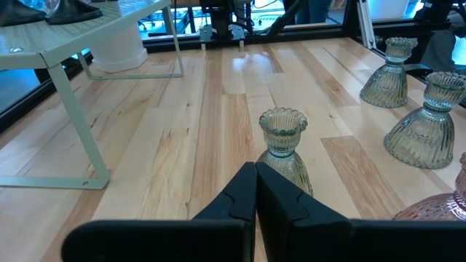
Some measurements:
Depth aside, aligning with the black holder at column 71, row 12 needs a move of 223 mm left and 101 mm up.
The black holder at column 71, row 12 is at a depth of 303 mm.
